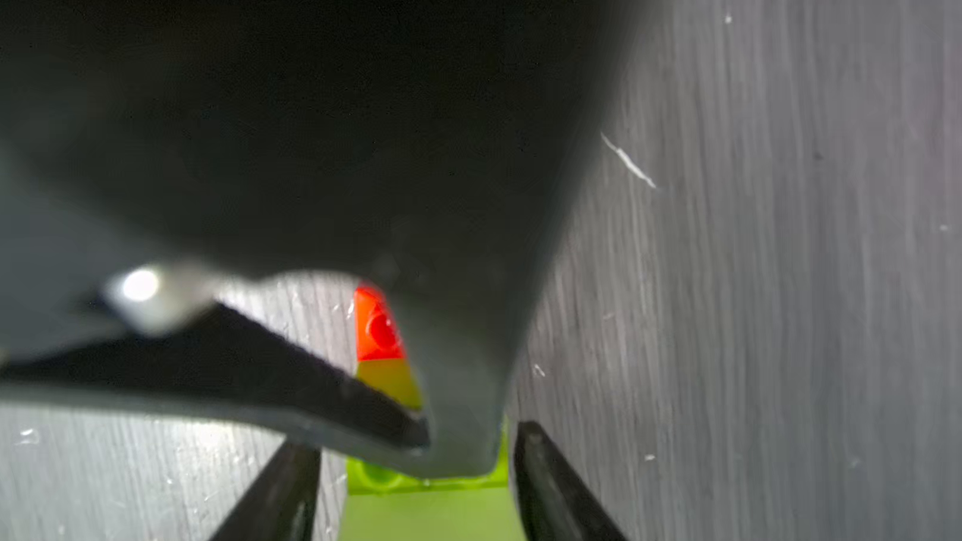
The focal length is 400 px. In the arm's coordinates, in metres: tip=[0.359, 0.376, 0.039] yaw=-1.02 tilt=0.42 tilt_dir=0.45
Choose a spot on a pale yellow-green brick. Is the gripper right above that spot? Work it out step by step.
Pale yellow-green brick: pixel (426, 525)
Going straight down, the gripper lands at: (434, 440)
Error right in the picture ≈ -0.002 m
Error up in the picture ≈ 0.002 m
Picture right, in the arm's axes = (cos(yaw), sin(yaw)) = (cos(-1.02), sin(-1.02)) = (0.523, -0.852)
Picture up, in the arm's axes = (-sin(yaw), cos(yaw)) = (0.852, 0.523)
Move = error right × picture right + error up × picture up = -0.002 × (0.523, -0.852) + 0.002 × (0.852, 0.523) = (0.001, 0.003) m
New position = tip + move = (0.359, 0.376) + (0.001, 0.003) = (0.360, 0.379) m
Distance to move = √(0.001² + 0.003²) = 0.003 m
Lined up (within 0.02 m)? 0.003 < 0.02, so yes
